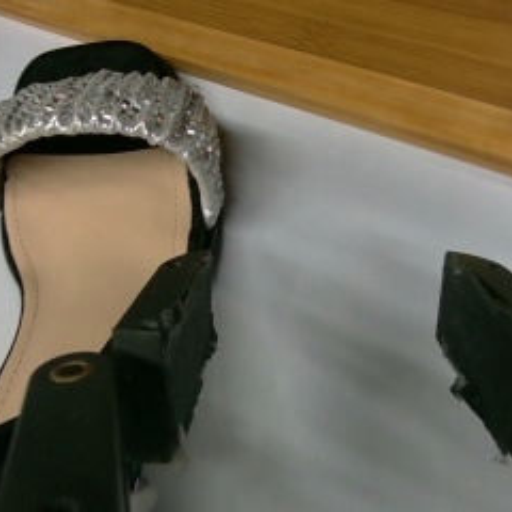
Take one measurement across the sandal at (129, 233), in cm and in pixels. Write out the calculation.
Actual size ≈ 7.9 cm
Edge pixels: (5, 239), (219, 230)
Size in the image = sqrt((219 - 5)^2 + (239 - 230)^2) = 214 px
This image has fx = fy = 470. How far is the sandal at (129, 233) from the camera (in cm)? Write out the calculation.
Depth = focal length * actual size / size in the image = 470 * 7.9 / 214 = 17.4 cm
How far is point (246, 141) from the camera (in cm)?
18.8
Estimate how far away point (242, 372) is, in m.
0.155
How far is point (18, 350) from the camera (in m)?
0.136
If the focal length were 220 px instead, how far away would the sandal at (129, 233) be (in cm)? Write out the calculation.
Depth = focal length * actual size / size in the image = 220 * 7.9 / 214 = 8.1 cm
